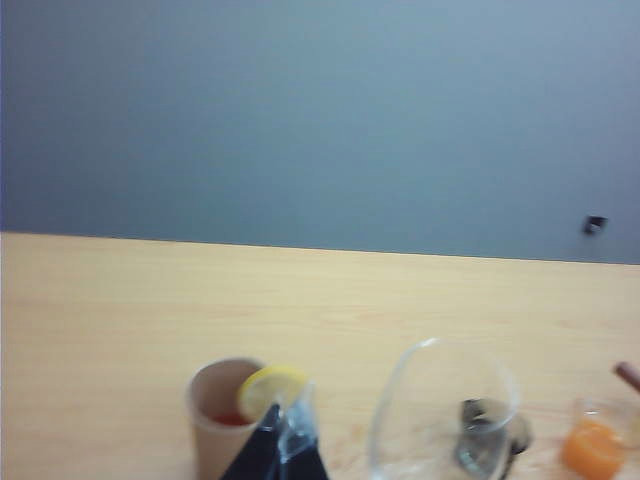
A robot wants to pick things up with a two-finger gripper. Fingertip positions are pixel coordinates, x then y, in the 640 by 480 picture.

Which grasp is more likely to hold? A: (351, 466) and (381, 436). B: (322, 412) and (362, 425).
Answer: A

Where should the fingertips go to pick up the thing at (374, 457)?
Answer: [[351, 447], [395, 462]]

